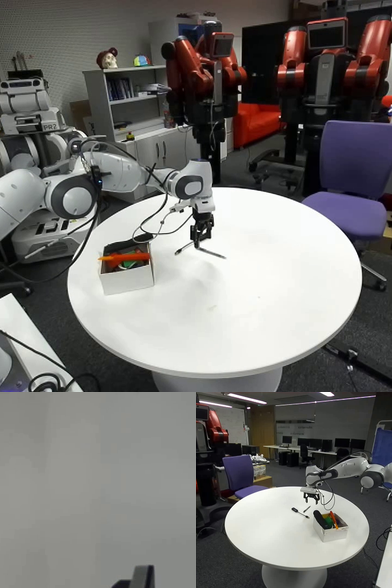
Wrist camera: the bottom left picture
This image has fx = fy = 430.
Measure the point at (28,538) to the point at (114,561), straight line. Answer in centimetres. 5.0
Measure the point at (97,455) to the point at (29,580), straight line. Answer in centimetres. 8.7
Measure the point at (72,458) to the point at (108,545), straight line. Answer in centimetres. 5.0
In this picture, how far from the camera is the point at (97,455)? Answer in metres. 0.227
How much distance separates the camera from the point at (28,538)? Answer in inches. 9.9
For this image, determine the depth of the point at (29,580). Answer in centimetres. 26.1
